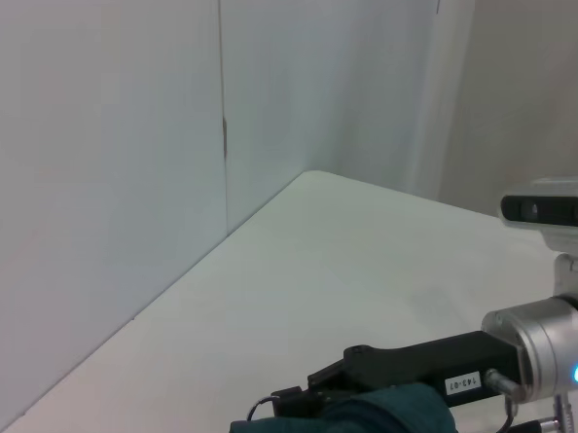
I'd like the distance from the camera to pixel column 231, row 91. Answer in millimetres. The depth is 590 millimetres.
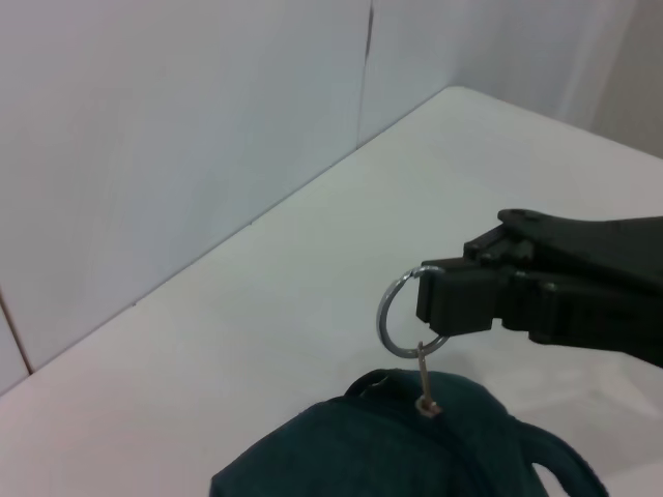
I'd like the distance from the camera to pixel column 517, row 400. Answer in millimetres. The depth is 449 millimetres.
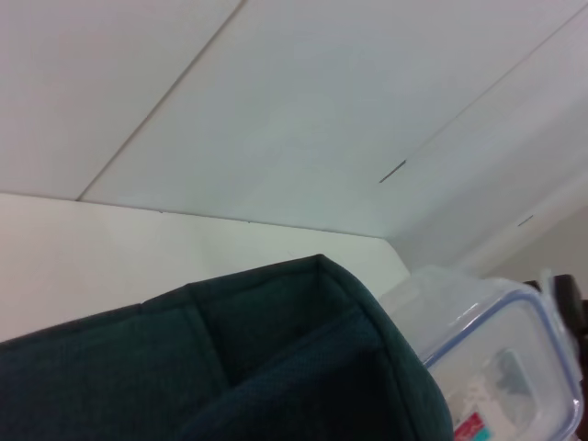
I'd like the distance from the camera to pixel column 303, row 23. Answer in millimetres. The depth is 395 millimetres.
